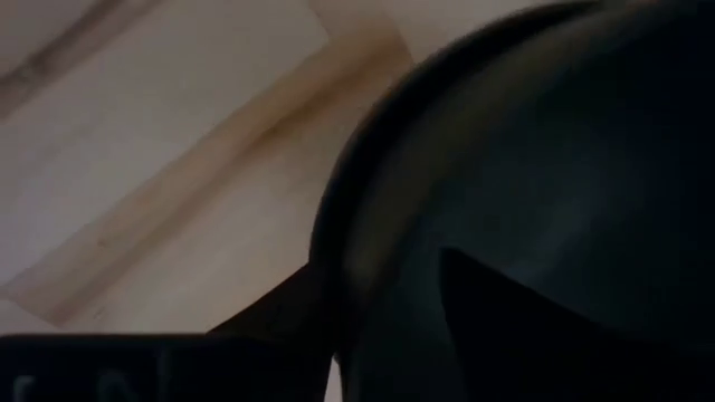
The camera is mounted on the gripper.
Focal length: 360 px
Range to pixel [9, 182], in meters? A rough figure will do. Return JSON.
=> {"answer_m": 0.13}
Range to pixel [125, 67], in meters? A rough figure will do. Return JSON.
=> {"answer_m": 0.13}
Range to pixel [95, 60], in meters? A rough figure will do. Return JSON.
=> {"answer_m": 0.13}
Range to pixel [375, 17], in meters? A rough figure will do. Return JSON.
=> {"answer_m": 0.14}
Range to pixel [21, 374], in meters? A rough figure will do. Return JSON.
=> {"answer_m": 0.04}
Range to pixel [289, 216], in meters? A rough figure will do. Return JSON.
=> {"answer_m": 0.17}
